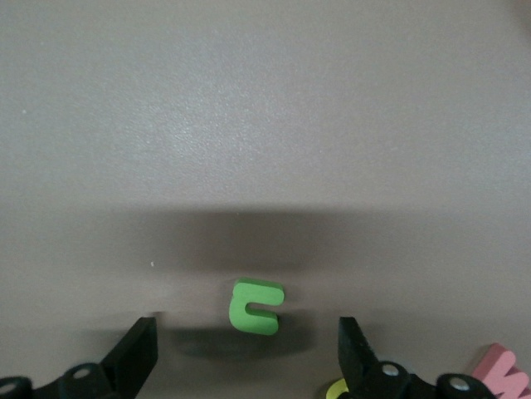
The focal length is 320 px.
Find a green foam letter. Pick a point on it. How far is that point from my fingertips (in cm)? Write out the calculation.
Where the fingertips would meet: pixel (247, 324), depth ≈ 16.4 cm
Green foam letter: pixel (240, 307), depth ≈ 15.1 cm
Forward = object depth − fingertip depth = 15.1 − 16.4 = -1.3 cm
Right of the fingertips ≈ -0.3 cm
Down from the fingertips ≈ -1.3 cm
Distance = √(forward² + right² + down²) = √((-1.3)² + (-0.3)² + (-1.3)²) = 1.9 cm
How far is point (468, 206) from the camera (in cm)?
16.1
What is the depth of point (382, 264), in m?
0.160
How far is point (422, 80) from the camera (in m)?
0.155
